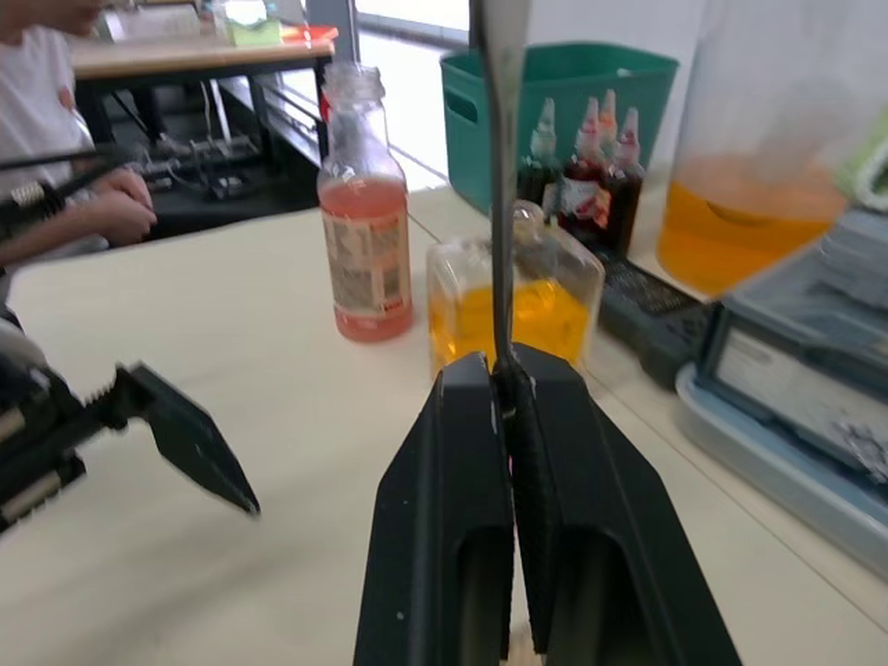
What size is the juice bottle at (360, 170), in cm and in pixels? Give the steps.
Actual span ≈ 19.0 cm
Edge pixels: (354, 64), (370, 340)
Span in pixels = √((370 - 354)² + (340 - 64)²) = 276 px
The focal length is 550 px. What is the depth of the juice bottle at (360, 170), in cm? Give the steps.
Distance from the camera = focal length × actual span / span in pixels = 550 × 19.0 / 276 = 37.9 cm
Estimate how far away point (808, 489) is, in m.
0.275
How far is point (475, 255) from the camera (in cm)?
30.8
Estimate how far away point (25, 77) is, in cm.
83.1
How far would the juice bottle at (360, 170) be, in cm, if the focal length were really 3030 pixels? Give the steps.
Distance from the camera = focal length × actual span / span in pixels = 3030 × 19.0 / 276 = 208.6 cm
